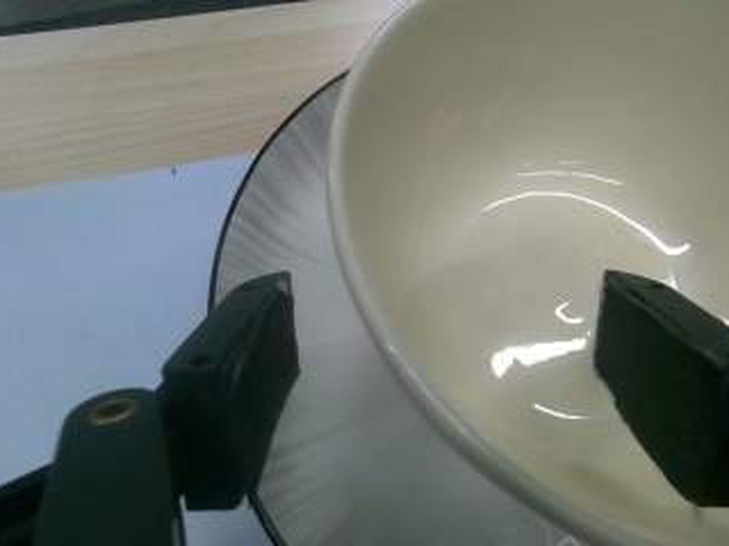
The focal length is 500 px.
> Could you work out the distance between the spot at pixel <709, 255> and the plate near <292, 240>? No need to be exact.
Approx. 125mm
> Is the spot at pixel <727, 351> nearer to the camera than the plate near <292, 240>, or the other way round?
The spot at pixel <727, 351>
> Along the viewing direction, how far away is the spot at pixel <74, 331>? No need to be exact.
Approx. 142mm
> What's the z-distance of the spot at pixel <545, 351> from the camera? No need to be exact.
Approx. 134mm
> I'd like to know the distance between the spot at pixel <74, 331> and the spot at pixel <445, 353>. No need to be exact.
Approx. 103mm
